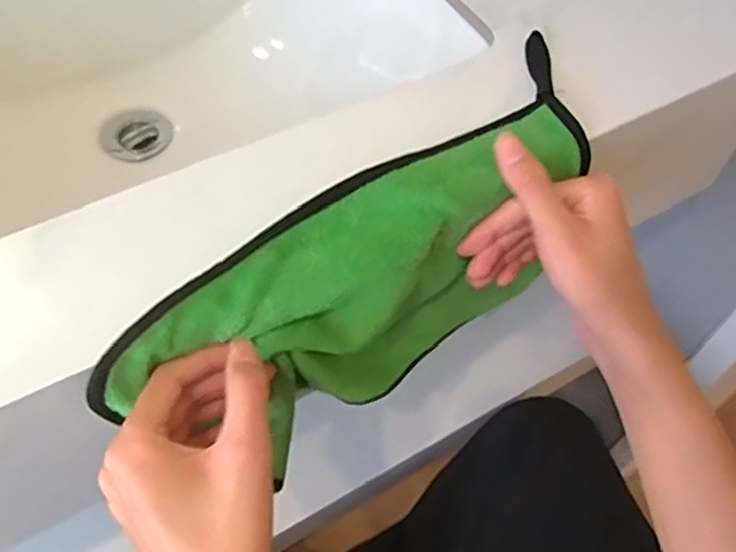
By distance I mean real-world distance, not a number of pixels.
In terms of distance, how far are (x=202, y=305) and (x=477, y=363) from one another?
0.50 m

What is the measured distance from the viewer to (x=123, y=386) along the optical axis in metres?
0.32

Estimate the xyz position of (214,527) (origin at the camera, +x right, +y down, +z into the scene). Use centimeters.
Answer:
(-6.6, 10.8, 29.5)

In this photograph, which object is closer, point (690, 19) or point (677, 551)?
point (677, 551)

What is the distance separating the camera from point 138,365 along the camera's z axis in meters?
0.32

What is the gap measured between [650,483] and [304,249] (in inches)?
8.98

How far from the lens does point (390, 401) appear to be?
76.9 centimetres

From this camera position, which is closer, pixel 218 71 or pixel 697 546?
pixel 697 546

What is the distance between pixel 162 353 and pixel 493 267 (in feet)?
0.62

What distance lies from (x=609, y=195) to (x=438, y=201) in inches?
3.63

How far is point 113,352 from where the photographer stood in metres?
0.31

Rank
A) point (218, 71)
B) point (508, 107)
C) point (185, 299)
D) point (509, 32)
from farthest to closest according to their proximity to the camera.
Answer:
point (218, 71), point (509, 32), point (508, 107), point (185, 299)

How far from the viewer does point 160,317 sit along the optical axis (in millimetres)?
316

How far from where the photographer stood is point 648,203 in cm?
54.3

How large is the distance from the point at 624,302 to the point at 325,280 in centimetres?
15.5

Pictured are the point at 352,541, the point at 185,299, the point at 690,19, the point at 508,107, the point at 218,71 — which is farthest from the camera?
the point at 352,541

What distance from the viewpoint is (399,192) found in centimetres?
34.9

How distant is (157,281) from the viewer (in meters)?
0.35

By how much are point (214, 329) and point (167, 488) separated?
0.07 m

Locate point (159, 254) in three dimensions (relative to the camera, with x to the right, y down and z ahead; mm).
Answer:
(-106, -11, 353)

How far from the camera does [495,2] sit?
1.510ft

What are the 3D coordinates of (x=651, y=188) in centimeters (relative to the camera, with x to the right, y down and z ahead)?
(22.4, -6.9, 53.1)
